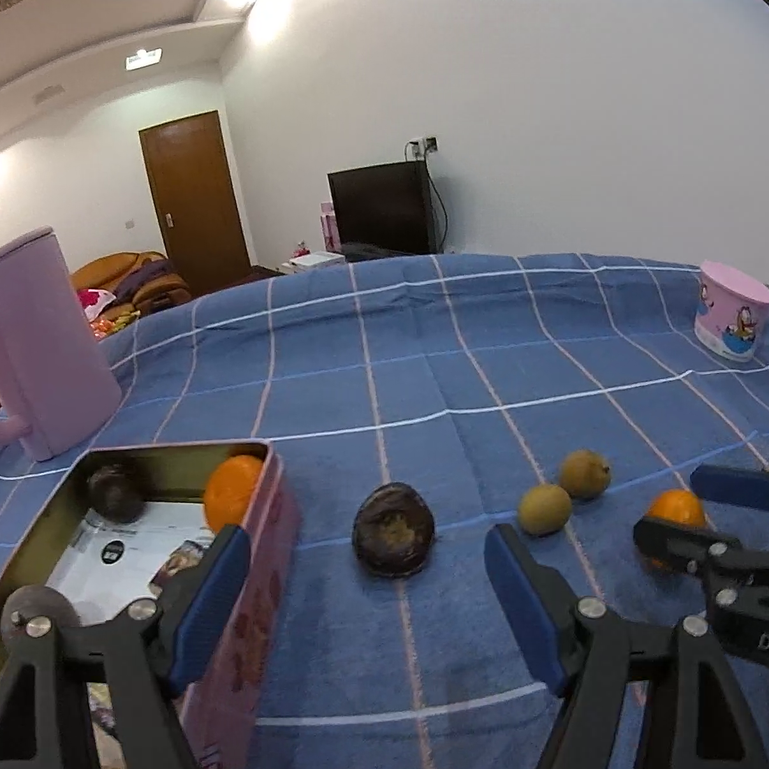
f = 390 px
In standard image pixel coordinates, would the check x(the pink kettle at 49,370) < x(the dark round fruit at 393,528) pass? yes
Suppose a lens blur is added that grows stronger with distance from the camera. Which of the pink kettle at 49,370 or the dark round fruit at 393,528 would be less blurred? the dark round fruit
Which way in the image should the pink kettle at 49,370 be dragged so it ends up nearer the dark round fruit at 393,528, right or left? right
Taking the top-left corner as the origin, which would have the minimum y pixel coordinate, the dark round fruit at 393,528 or the pink kettle at 49,370? the pink kettle
If fog creeps into the image from the bottom edge, which of the dark round fruit at 393,528 or the pink kettle at 49,370 is swallowed first? the dark round fruit
